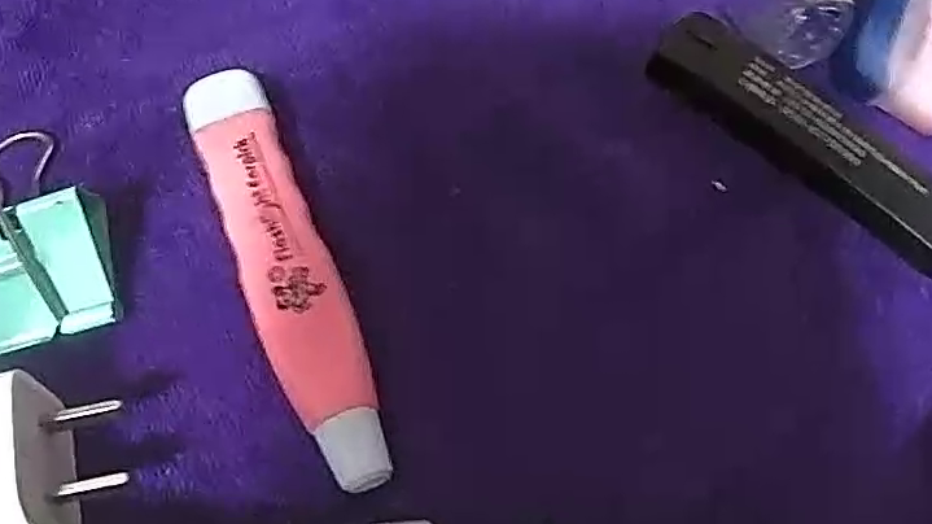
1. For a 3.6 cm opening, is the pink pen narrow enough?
Yep.
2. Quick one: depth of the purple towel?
~14.2 cm.
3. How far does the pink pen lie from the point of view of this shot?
~13.2 cm.
